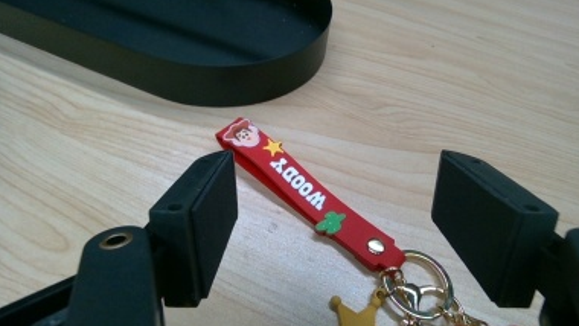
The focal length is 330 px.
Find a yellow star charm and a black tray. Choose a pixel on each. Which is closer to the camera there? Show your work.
Yellow star charm: pixel (275, 147), depth ≈ 16.5 cm
Black tray: pixel (214, 43), depth ≈ 23.6 cm
Comparison: 16.5 < 23.6
Answer: yellow star charm
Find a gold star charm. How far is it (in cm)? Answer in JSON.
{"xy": [351, 322], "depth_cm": 12.9}
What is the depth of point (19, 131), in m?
0.171
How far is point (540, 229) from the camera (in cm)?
6.7
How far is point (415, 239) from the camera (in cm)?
15.7
